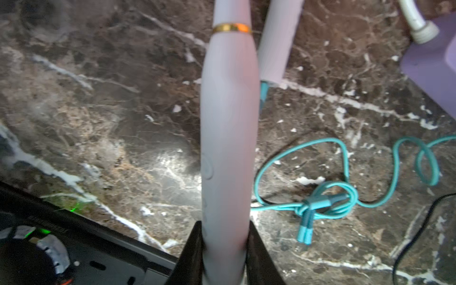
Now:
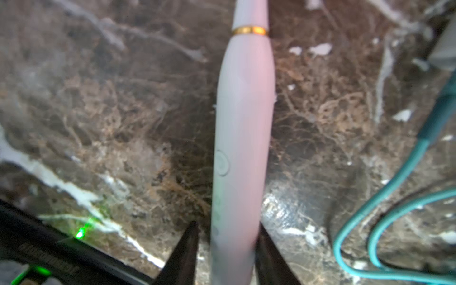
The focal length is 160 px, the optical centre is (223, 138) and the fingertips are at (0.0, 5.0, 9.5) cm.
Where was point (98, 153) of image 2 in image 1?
[79, 150]
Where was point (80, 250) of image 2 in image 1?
[69, 217]
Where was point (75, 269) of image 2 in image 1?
[66, 230]
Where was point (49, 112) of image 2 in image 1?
[48, 128]
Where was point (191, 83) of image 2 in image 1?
[131, 104]
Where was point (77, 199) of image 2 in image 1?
[66, 182]
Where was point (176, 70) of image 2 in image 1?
[122, 98]
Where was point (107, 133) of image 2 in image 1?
[84, 137]
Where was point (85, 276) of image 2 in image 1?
[74, 234]
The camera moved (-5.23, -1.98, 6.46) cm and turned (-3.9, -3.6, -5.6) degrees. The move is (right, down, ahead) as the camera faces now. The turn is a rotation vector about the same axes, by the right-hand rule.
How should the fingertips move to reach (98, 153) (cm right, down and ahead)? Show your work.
Same point in image 1: (79, 150)
Lens distortion: small
Without the rotation = (79, 150) rotated by (3.9, 3.6, 5.6) degrees = (96, 126)
Shift in y = 126 - 153 = -27 px
Pixels from centre = 126 - 138 = -12 px
Depth = (focal length * move down - pixels from centre * move ahead) / shift = (160 * (-1.98) - (-12) * 6.46) / (-27) = (-316.8 - (-77.52)) / (-27) = -239.28 / (-27) = 8.9 cm
Right of the camera = (x - centre x) * depth / focal length = (98 - 223) * 8.9 / 160 = -7.0 cm
Down from the camera = (y - centre y) * depth / focal length = (153 - 138) * 8.9 / 160 = 0.8 cm
From the fingertips = (right, down, depth) - fingertips = (-7.0, 0.8, 8.9) - (0.0, 5.0, 9.5) = (-7.0, -4.2, -0.6) cm
Would the fingertips close on that exact spot? no
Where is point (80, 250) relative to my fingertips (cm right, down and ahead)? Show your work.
Same point in image 1: (69, 217)
Lens distortion: small
Without the rotation = (69, 217) rotated by (3.9, 3.6, 5.6) degrees = (85, 186)
Shift in y = 186 - 250 = -64 px
Pixels from centre = 186 - 138 = 48 px
Depth = (focal length * move down - pixels from centre * move ahead) / shift = (160 * (-1.98) - 48 * 6.46) / (-64) = (-316.8 - 310.08) / (-64) = -626.88 / (-64) = 9.8 cm
Right of the camera: about -8.8 cm
Down from the camera: about 6.5 cm
From the fingertips = (right, down, depth) - fingertips = (-8.8, 6.5, 9.8) - (0.0, 5.0, 9.5) = (-8.8, 1.5, 0.3) cm
Would the fingertips close on that exact spot? no
